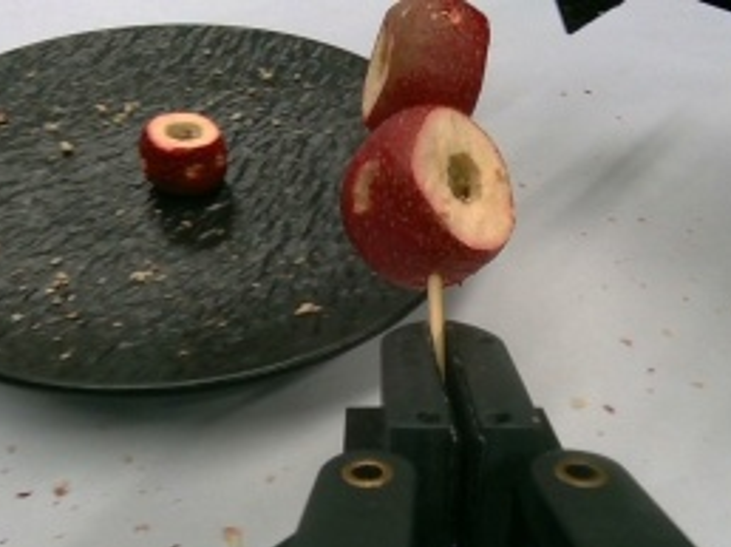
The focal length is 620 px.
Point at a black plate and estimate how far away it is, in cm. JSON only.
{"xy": [63, 279], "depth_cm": 18.5}
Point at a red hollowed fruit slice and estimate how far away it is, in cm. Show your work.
Position in the image: (426, 191)
Opposite edges: (366, 262), (489, 139)
Size in the image = √((489 - 366)² + (262 - 139)²) = 174 px
Physical size ≈ 2.5 cm
Depth = focal length · physical size / size in the image = 620 · 2.5 / 174 = 8.9 cm
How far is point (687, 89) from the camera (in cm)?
33.6
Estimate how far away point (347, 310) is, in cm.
17.9
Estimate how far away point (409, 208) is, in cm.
8.4
